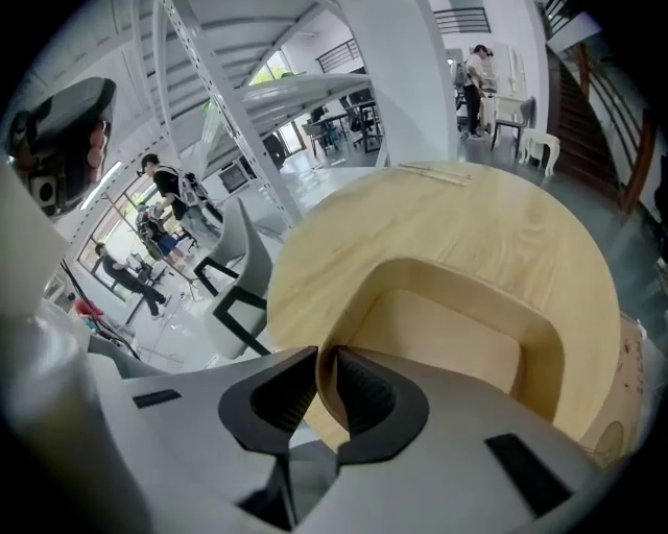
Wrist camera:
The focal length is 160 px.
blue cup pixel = Blue cup not found.
distance between point 335,314 and the container @ 450,334 = 12.7 cm.
table pixel = 438,219
